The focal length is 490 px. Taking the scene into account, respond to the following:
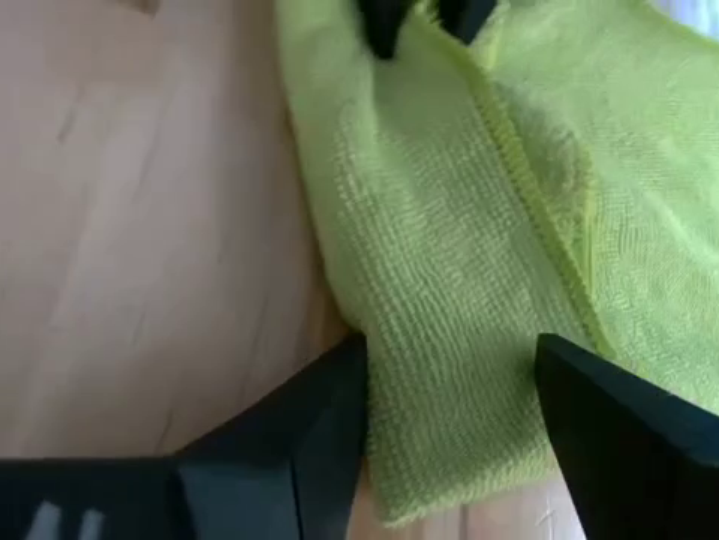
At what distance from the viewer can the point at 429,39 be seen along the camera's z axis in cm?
13.1

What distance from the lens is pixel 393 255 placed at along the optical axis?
0.347 feet

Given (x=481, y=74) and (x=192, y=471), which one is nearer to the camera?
(x=192, y=471)

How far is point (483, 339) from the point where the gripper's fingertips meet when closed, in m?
0.007

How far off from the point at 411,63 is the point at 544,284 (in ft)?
0.222

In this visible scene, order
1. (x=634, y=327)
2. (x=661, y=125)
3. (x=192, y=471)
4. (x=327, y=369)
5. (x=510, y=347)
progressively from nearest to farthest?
(x=192, y=471)
(x=327, y=369)
(x=510, y=347)
(x=634, y=327)
(x=661, y=125)

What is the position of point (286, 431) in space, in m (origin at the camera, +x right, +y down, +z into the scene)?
(-0.009, 0.021, 0.064)

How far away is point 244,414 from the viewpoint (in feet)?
0.230

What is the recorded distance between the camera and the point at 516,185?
0.123 m

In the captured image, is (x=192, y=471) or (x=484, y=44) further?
(x=484, y=44)

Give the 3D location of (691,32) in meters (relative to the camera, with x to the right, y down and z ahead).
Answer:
(0.136, -0.097, 0.184)

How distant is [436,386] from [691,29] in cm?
19.2

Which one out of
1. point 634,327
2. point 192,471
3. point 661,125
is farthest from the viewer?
point 661,125

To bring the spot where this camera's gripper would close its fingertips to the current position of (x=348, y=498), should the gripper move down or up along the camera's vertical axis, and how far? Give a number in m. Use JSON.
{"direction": "down", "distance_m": 0.022}

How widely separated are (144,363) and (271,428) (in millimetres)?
34

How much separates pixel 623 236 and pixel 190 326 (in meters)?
0.124

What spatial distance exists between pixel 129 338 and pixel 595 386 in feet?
0.257

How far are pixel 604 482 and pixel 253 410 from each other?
0.180ft

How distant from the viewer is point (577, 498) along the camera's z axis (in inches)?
3.23

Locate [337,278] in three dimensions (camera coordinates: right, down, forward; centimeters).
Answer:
(-0.4, 0.2, 10.2)

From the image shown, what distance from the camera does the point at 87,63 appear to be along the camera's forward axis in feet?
0.318

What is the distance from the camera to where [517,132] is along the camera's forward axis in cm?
13.6

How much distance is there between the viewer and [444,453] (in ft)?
0.314

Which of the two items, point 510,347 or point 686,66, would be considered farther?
point 686,66

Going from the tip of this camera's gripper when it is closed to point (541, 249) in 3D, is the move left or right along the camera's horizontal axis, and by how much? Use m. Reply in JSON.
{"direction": "right", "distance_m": 0.025}

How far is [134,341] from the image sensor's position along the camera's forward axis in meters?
0.087

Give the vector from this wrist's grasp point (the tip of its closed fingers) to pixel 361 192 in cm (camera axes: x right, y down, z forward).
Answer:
(-2.1, -3.6, 0.1)
